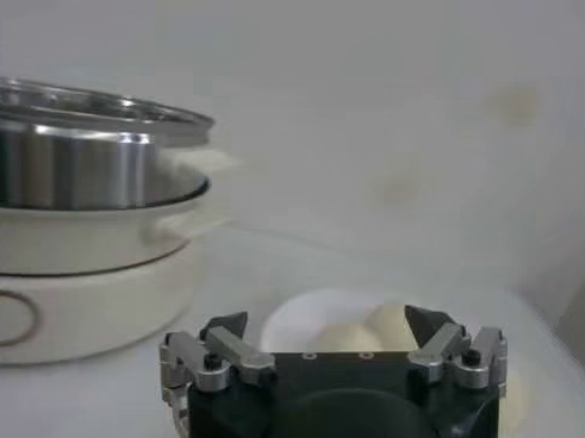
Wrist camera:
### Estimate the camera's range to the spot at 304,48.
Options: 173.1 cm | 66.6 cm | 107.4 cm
66.6 cm

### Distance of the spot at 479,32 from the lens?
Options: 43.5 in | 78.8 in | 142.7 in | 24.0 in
24.0 in

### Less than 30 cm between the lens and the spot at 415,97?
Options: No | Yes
No

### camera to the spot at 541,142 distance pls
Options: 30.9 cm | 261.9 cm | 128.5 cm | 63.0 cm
63.0 cm

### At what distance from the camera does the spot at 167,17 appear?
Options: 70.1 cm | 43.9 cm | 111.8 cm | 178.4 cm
70.1 cm

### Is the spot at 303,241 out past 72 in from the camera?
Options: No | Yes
No

